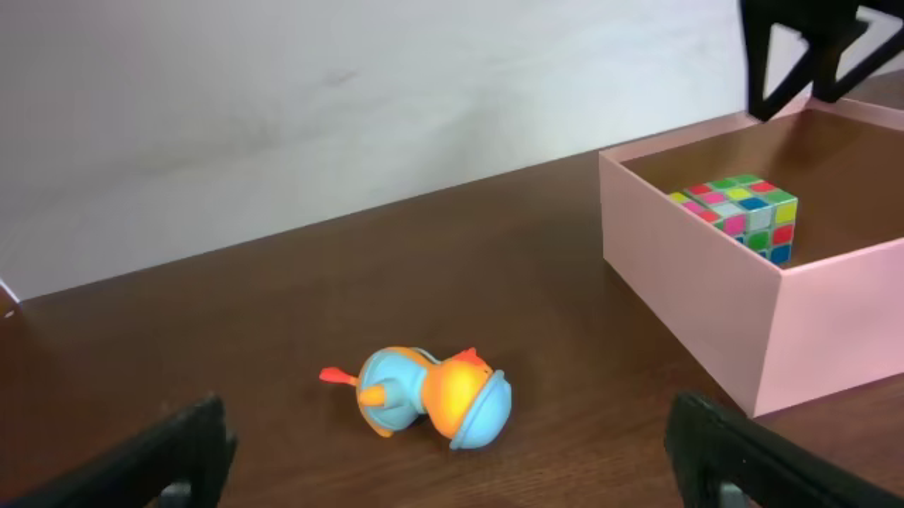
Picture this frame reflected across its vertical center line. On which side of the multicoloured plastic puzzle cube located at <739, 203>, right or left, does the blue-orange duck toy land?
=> right
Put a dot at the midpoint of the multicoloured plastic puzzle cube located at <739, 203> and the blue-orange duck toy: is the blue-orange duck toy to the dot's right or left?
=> left
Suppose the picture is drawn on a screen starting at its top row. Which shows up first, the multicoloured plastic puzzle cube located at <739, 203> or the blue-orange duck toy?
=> the multicoloured plastic puzzle cube
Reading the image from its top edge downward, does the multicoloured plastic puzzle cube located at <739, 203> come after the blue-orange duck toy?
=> no
